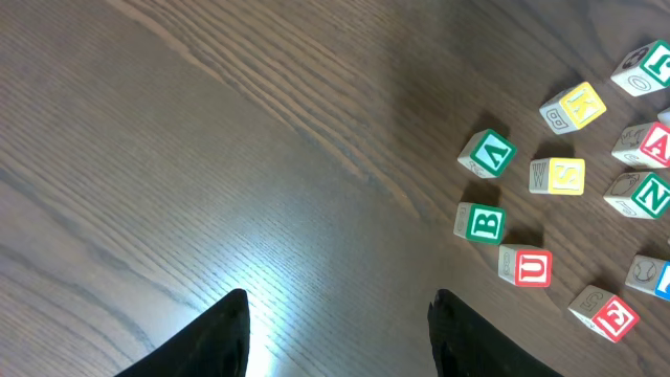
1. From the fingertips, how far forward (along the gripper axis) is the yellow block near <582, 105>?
21cm
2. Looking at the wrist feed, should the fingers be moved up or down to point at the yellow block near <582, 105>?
up
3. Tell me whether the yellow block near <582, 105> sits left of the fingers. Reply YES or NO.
NO
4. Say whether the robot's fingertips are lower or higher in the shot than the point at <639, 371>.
higher
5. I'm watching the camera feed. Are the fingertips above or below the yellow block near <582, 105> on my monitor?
below
